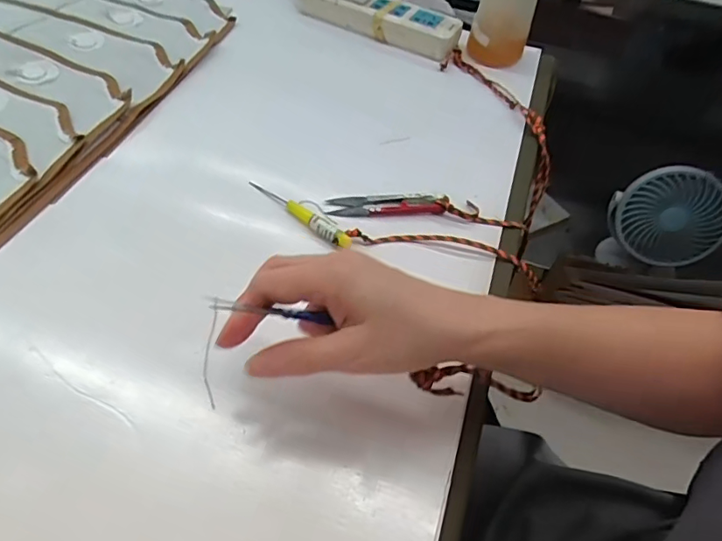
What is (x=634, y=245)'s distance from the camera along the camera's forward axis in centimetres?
98.3

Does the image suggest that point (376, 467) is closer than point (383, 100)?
Yes

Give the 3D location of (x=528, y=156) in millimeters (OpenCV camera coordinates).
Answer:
(170, -116, 554)

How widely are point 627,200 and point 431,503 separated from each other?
79.9 cm

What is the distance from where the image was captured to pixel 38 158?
0.439 meters

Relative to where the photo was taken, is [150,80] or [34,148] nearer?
[34,148]

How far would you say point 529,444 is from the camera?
0.505 meters

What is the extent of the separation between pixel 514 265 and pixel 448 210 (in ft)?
0.228

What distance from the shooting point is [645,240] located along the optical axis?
38.00 inches

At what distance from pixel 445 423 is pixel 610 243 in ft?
2.887

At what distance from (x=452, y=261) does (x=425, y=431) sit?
0.149m

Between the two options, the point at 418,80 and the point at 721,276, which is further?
the point at 721,276

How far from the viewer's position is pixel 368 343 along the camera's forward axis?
26.9cm

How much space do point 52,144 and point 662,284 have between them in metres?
0.847

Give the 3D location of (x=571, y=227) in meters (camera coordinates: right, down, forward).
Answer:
(0.429, -0.088, 1.107)

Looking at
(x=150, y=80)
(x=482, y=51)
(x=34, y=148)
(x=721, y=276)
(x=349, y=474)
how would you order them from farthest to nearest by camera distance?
(x=721, y=276) → (x=482, y=51) → (x=150, y=80) → (x=34, y=148) → (x=349, y=474)

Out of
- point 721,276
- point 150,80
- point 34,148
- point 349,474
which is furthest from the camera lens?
point 721,276

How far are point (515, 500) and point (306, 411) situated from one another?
0.637 ft

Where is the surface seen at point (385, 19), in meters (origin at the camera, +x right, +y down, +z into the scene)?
(0.028, -0.280, 0.608)

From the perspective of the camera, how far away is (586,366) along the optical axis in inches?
11.67

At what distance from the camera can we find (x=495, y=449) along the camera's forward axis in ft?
1.580

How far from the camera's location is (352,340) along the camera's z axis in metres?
0.269

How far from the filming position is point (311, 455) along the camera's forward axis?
0.317m
